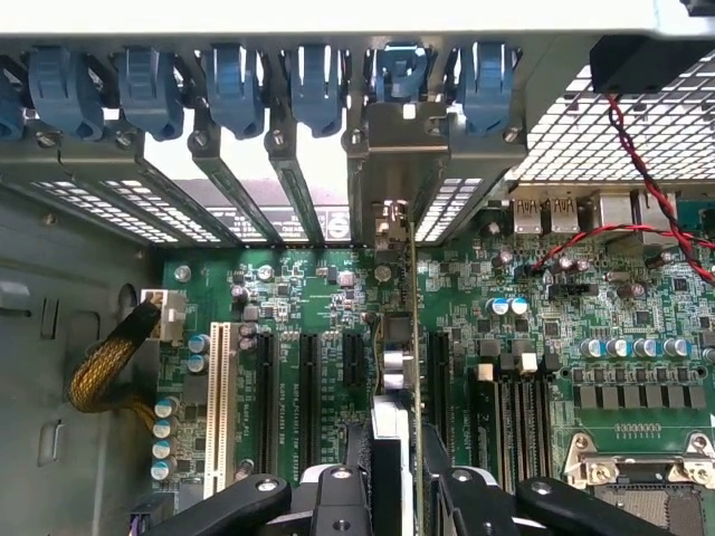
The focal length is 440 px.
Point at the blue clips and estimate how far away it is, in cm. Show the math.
Location: (225, 78)
Endpoints: (208, 95), (259, 86)
Size in the image = sqrt((259 - 208)^2 + (95 - 86)^2) = 52 px
Actual size ≈ 1.2 cm
Depth = focal length * actual size / size in the image = 440 * 1.2 / 52 = 10.2 cm
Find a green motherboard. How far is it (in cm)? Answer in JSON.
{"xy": [292, 290], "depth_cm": 22.1}
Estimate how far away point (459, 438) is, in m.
0.209
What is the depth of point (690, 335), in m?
0.216
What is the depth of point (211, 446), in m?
0.198
